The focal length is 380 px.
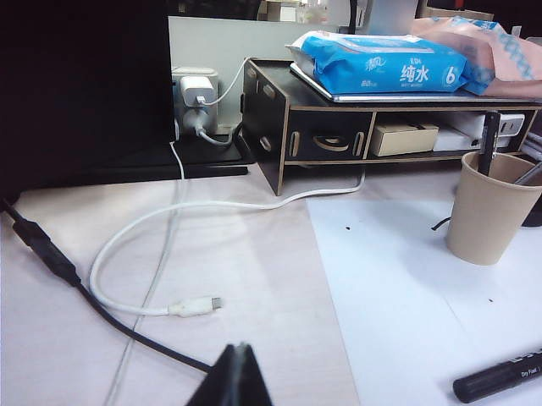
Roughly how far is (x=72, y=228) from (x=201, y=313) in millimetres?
176

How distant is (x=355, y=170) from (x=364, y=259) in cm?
20.0

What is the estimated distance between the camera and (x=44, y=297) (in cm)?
29.9

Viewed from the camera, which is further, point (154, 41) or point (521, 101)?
point (521, 101)

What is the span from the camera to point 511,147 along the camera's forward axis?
21.48 inches

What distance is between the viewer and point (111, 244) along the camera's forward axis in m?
0.349

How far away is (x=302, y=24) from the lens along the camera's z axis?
593 mm

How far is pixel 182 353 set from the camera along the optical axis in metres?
0.266

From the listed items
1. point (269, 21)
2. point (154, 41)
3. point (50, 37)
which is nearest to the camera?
point (50, 37)

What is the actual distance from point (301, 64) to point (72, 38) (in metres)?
0.266

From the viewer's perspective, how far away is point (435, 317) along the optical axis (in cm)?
31.4

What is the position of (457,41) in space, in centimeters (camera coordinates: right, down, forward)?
(23.1, -21.0, 49.8)

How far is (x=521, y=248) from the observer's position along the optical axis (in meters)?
0.411

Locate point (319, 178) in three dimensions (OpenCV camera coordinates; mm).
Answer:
(56, -35, 514)

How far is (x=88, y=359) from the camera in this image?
257mm

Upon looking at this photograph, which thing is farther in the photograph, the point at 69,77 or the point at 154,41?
the point at 154,41

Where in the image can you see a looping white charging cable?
(100, 257)

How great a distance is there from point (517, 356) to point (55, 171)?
416 mm
